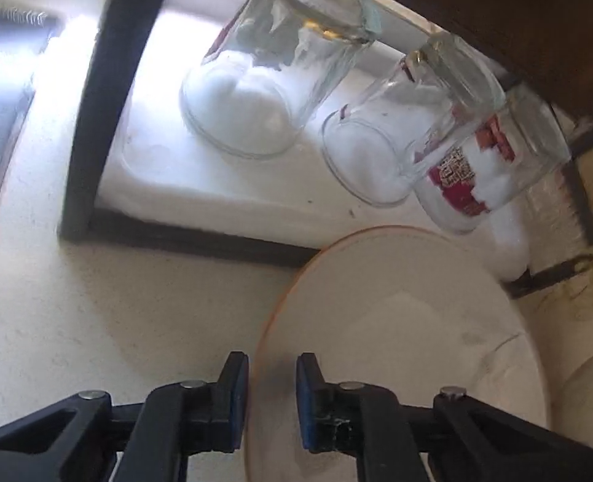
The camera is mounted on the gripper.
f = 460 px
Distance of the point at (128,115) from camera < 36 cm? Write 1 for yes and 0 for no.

1

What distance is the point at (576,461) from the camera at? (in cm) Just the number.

6.1

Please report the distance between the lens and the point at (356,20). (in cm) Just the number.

17.5

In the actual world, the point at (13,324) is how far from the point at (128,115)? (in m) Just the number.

0.098

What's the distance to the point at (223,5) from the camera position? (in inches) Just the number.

9.4

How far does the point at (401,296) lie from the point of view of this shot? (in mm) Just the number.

210

